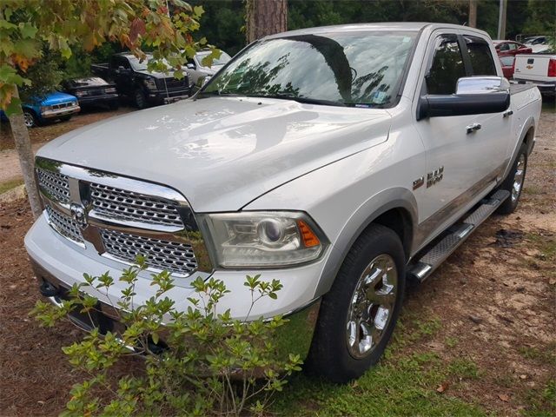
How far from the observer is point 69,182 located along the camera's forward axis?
8.41 ft

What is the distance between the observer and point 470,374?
292 centimetres

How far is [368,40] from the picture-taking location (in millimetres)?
3650

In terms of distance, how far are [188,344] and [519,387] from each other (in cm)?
187

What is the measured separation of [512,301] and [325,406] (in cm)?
185

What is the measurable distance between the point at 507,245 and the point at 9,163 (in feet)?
28.7

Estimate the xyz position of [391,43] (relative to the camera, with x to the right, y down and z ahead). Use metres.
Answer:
(0.77, -1.12, 3.56)

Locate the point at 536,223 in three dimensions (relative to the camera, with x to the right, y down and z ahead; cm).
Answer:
(264, 16, 532)

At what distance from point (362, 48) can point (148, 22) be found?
1.48m

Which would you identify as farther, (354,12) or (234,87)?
(354,12)

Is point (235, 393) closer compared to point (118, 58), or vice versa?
point (235, 393)

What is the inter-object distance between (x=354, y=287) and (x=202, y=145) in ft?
3.30

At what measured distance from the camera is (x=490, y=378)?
9.49 ft

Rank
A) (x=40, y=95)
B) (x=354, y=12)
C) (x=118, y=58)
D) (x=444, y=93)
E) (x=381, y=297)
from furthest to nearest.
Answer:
(x=354, y=12) → (x=118, y=58) → (x=40, y=95) → (x=444, y=93) → (x=381, y=297)

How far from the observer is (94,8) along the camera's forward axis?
2.98 meters

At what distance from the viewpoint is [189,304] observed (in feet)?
7.28

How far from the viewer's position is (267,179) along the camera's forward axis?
7.66ft

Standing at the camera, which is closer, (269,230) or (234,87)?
(269,230)

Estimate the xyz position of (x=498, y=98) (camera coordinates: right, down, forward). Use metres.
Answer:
(1.27, -0.63, 3.01)

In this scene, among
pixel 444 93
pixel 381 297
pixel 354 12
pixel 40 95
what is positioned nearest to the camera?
pixel 381 297

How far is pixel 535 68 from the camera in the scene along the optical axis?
46.4ft

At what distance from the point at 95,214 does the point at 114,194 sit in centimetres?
19

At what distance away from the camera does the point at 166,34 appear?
3.58 meters
